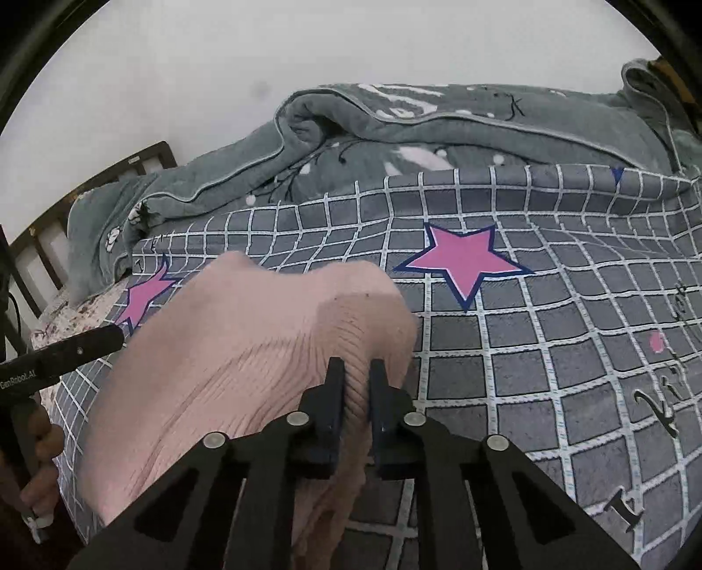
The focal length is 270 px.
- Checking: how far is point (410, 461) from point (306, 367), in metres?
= 0.069
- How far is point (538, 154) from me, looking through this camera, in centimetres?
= 23.7
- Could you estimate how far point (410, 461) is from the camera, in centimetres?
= 6.6
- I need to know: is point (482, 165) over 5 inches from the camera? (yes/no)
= yes
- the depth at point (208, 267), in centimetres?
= 24.5
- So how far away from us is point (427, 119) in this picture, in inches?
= 11.7
